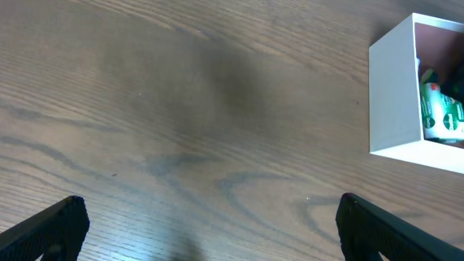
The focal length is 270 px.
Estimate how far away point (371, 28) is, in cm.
46.8
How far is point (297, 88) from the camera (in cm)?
41.6
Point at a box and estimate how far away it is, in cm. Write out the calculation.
Location: (427, 37)
Edges: (416, 14), (416, 163)
Size in pixels = 163 - 14 = 149 px
Actual size ≈ 21.3 cm
Distance = focal length × actual size / size in pixels = 270 × 21.3 / 149 = 38.6 cm
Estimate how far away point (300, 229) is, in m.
0.35
